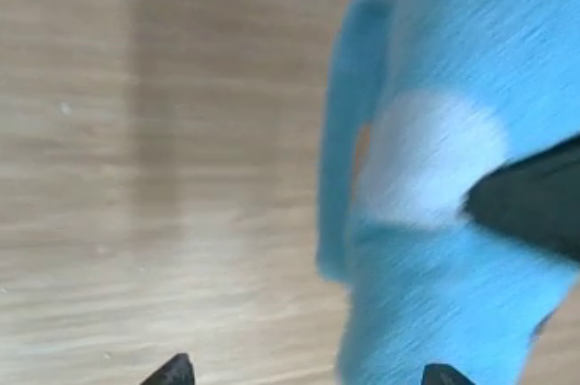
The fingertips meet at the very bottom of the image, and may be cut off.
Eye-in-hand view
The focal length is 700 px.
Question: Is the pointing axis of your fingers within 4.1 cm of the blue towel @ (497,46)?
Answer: No.

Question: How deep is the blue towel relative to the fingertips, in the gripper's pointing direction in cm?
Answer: Close to 7.1 cm.

